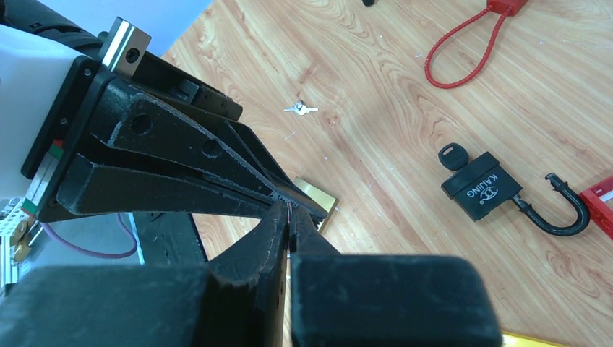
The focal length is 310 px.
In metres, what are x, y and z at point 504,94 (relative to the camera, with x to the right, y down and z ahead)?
(0.218, -0.084, 0.334)

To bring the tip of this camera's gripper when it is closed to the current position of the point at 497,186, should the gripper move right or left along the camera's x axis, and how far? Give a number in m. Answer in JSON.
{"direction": "right", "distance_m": 0.192}

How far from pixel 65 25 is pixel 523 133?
383 mm

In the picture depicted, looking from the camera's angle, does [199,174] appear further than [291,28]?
No

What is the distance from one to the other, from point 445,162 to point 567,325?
6.84 inches

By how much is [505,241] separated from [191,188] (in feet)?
0.99

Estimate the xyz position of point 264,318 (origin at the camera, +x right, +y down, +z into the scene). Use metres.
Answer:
(-0.008, 0.032, 0.067)

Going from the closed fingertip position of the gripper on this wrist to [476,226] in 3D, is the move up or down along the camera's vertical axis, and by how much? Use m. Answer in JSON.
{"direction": "down", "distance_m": 0.038}

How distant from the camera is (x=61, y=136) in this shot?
11.1cm

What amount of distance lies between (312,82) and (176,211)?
0.36 meters

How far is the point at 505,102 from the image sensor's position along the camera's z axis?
332 mm

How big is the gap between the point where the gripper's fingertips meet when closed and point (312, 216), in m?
0.03

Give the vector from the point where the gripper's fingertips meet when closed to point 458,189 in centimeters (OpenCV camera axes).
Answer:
(16.0, 0.0, 15.8)

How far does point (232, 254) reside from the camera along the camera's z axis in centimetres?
8.4

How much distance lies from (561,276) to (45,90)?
15.00 inches

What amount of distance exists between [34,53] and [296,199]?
0.12 metres

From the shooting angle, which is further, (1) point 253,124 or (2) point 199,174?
(1) point 253,124

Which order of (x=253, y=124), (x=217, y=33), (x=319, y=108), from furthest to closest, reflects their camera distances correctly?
(x=217, y=33) → (x=253, y=124) → (x=319, y=108)

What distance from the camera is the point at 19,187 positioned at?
0.11 meters

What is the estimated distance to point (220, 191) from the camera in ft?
0.48

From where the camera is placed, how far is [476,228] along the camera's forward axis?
0.32 metres

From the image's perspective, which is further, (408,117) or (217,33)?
(217,33)

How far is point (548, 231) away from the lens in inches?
11.01

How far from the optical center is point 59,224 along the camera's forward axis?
69.2 cm

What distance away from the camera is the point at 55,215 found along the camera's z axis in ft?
0.38

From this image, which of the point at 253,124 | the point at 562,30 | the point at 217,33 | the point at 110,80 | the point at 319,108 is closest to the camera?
the point at 110,80

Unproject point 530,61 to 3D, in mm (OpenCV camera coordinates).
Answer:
(244, -119, 330)
